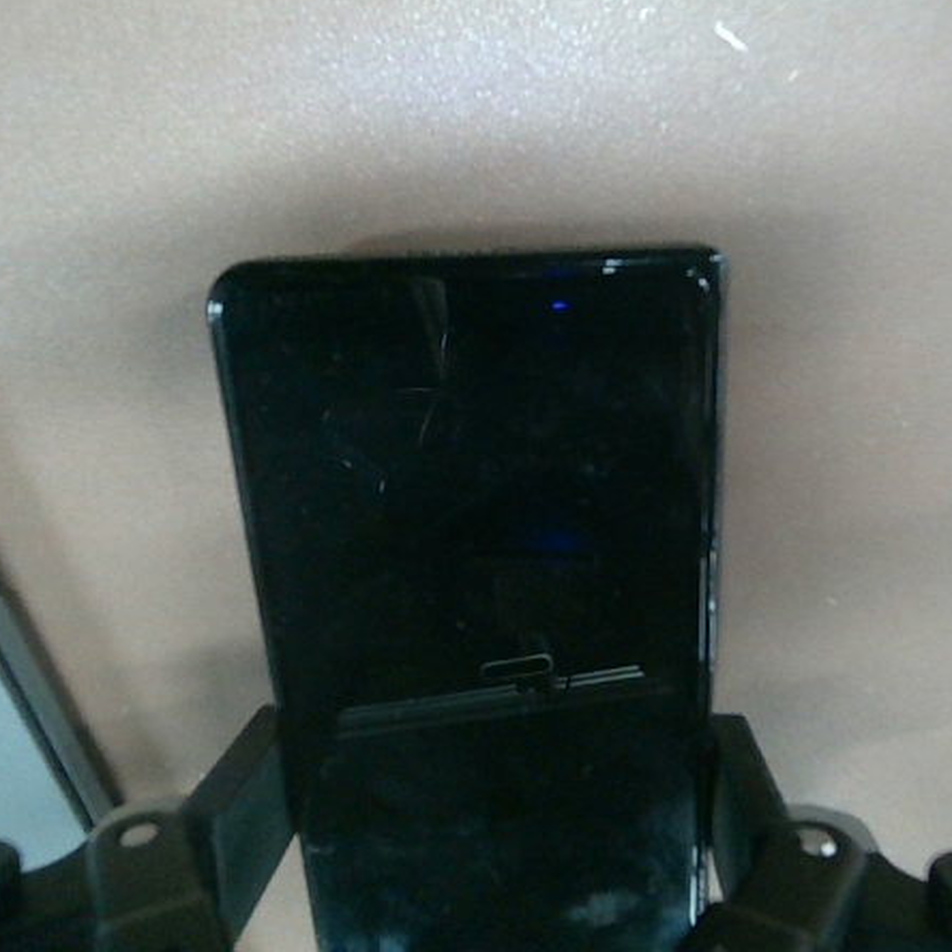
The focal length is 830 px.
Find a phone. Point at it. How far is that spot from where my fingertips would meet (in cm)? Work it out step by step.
Where the fingertips would meet: at (510, 742), depth ≈ 16.4 cm
Phone: at (477, 438), depth ≈ 11.6 cm
Ahead = object depth - fingertip depth = 11.6 - 16.4 = -4.8 cm
Right of the fingertips ≈ -0.1 cm
Down from the fingertips ≈ -6.0 cm
Distance = √(ahead² + right² + down²) = √((-4.8)² + (-0.1)² + (-6.0)²) = 7.7 cm
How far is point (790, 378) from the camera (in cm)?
13.8
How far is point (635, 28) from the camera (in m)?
0.12
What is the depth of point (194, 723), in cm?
16.1
